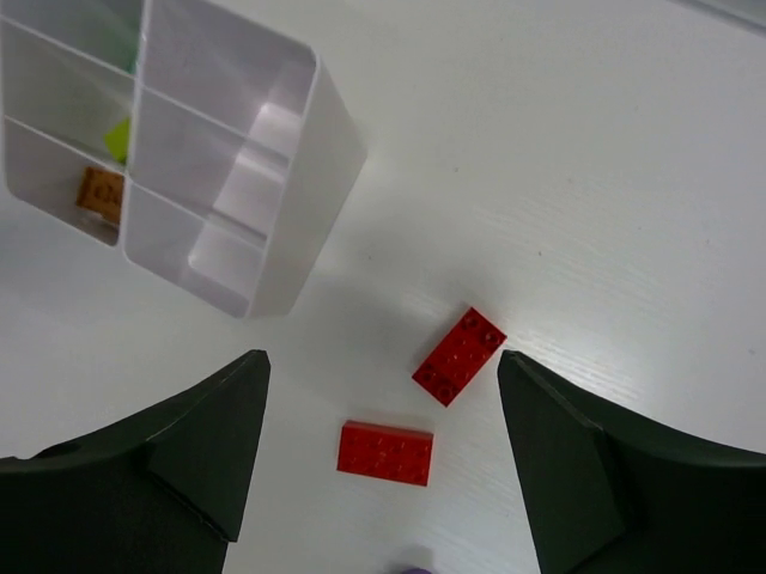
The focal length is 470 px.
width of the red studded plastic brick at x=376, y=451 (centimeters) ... 3
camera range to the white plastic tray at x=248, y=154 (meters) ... 0.35
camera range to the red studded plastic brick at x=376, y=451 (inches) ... 13
